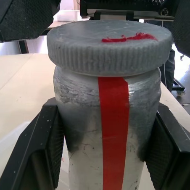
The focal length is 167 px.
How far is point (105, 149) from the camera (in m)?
0.066
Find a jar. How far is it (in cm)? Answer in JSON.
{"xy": [108, 127], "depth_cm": 6.1}
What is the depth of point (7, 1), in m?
0.063
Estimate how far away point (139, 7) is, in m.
0.116
